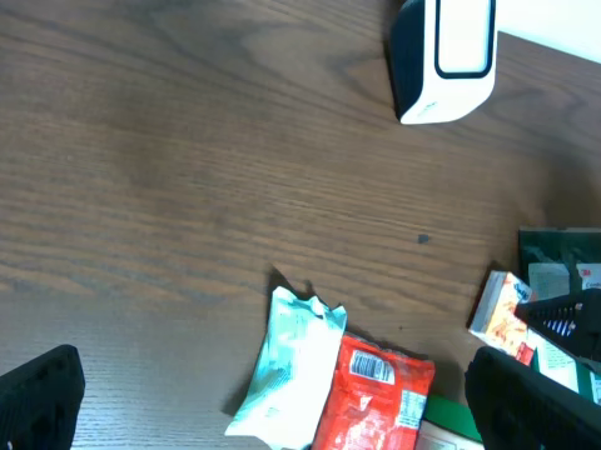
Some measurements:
[request] need to line the fingers up with the barcode at pixel x=369, y=366, which way, left or right?
[reply] right
[request] Estimate the camera's range to the barcode at pixel x=369, y=366. I need it in centimeters.
[reply] 36.6 cm
